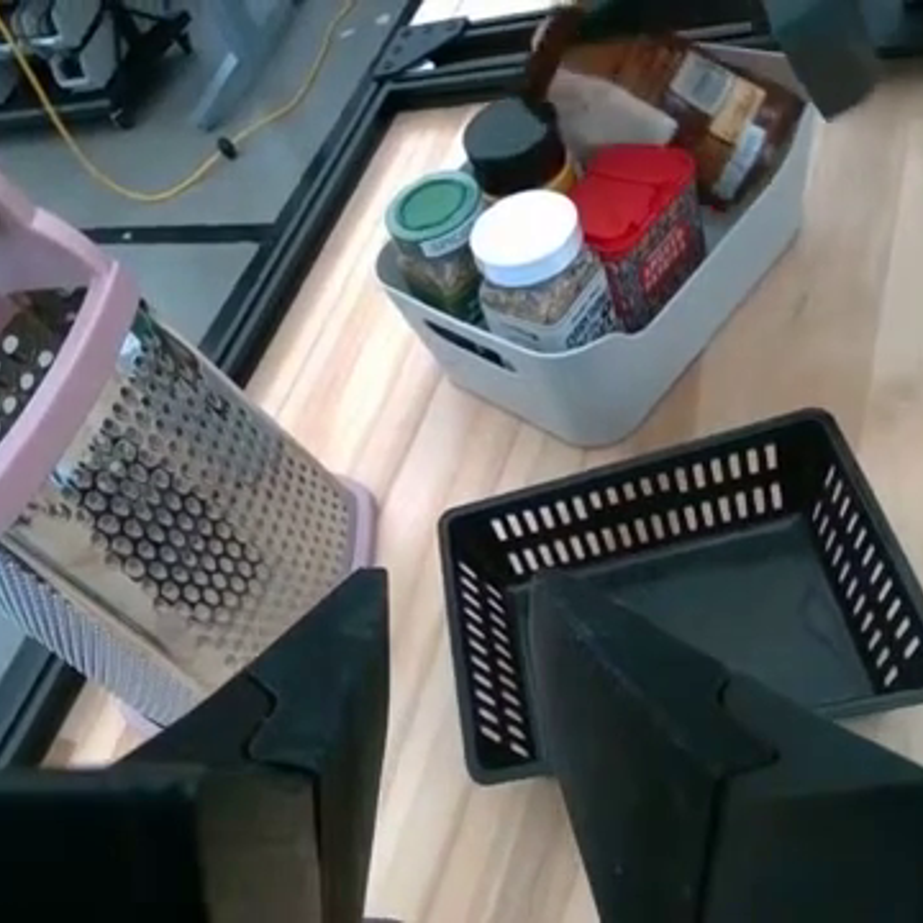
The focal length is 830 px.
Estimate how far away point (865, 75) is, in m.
0.27
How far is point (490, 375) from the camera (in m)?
0.40
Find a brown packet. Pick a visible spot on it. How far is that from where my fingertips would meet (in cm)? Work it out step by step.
Where the fingertips would meet: pixel (465, 614), depth ≈ 11.0 cm
Brown packet: pixel (606, 78), depth ≈ 38.4 cm
Ahead = object depth - fingertip depth = 38.4 - 11.0 = 27.4 cm
Right of the fingertips ≈ 9.1 cm
Down from the fingertips ≈ -20.1 cm
Total distance = √(ahead² + right² + down²) = √(27.4² + 9.1² + (-20.1)²) = 35.2 cm
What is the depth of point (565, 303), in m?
0.35
